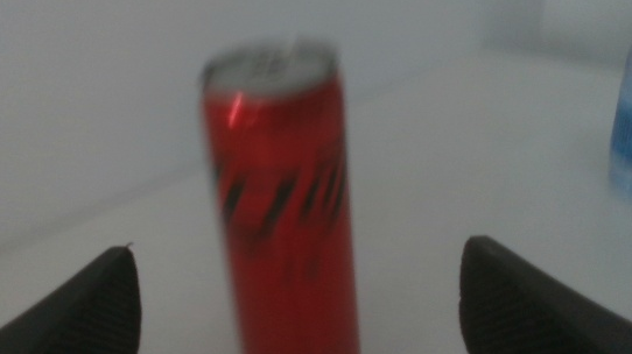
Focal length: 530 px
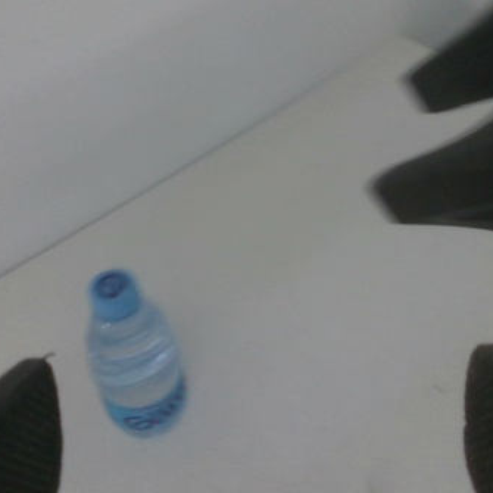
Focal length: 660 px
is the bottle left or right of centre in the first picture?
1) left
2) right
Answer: 2)
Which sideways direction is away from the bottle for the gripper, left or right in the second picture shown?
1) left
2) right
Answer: 2)
